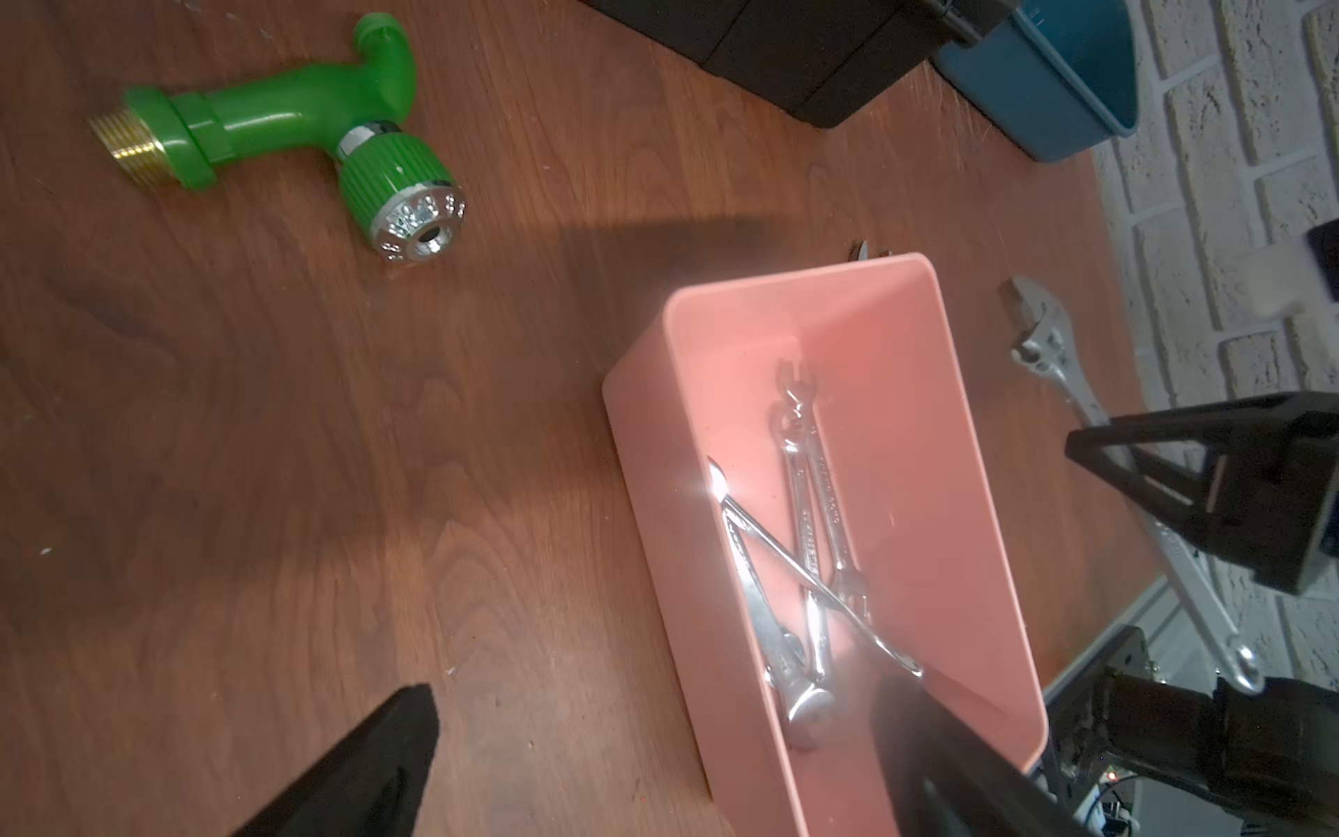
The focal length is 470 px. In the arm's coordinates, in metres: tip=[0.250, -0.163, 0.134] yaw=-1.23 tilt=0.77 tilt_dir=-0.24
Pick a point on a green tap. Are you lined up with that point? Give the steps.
Green tap: pixel (337, 109)
Spot straight below the gripper: (529, 590)
Offset right in the image ≈ -0.080 m
Offset up in the image ≈ 0.164 m
Image right, in the arm's axes = (cos(yaw), sin(yaw)) = (cos(-1.23), sin(-1.23)) = (0.334, -0.942)
Image up, in the arm's axes = (-sin(yaw), cos(yaw)) = (0.942, 0.334)
Move = offset right × image right + offset up × image up = -0.080 × (0.334, -0.942) + 0.164 × (0.942, 0.334) = (0.128, 0.130) m
New position = tip + move = (0.250, -0.163) + (0.128, 0.130) = (0.378, -0.033) m
Distance to move = √(0.128² + 0.130²) = 0.182 m
Lined up (within 0.02 m)? 0.182 ≥ 0.02, so no
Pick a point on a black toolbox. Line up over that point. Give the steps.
Black toolbox: pixel (816, 54)
Spot straight below the gripper: (529, 590)
Offset right in the image ≈ 0.137 m
Offset up in the image ≈ 0.267 m
Image right, in the arm's axes = (cos(yaw), sin(yaw)) = (cos(-1.23), sin(-1.23)) = (0.334, -0.942)
Image up, in the arm's axes = (-sin(yaw), cos(yaw)) = (0.942, 0.334)
Move = offset right × image right + offset up × image up = 0.137 × (0.334, -0.942) + 0.267 × (0.942, 0.334) = (0.297, -0.040) m
New position = tip + move = (0.250, -0.163) + (0.297, -0.040) = (0.547, -0.203) m
Distance to move = √(0.297² + (-0.040)²) = 0.300 m
Lined up to begin with (within 0.02 m)? 0.300 ≥ 0.02, so no
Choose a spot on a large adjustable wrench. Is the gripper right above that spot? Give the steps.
Large adjustable wrench: pixel (1043, 350)
Spot straight below the gripper: (529, 590)
Offset right in the image ≈ 0.293 m
Offset up in the image ≈ 0.120 m
Image right, in the arm's axes = (cos(yaw), sin(yaw)) = (cos(-1.23), sin(-1.23)) = (0.334, -0.942)
Image up, in the arm's axes = (-sin(yaw), cos(yaw)) = (0.942, 0.334)
Move = offset right × image right + offset up × image up = 0.293 × (0.334, -0.942) + 0.120 × (0.942, 0.334) = (0.211, -0.236) m
New position = tip + move = (0.250, -0.163) + (0.211, -0.236) = (0.461, -0.399) m
Distance to move = √(0.211² + (-0.236)²) = 0.317 m
Lined up (within 0.02 m)? 0.317 ≥ 0.02, so no
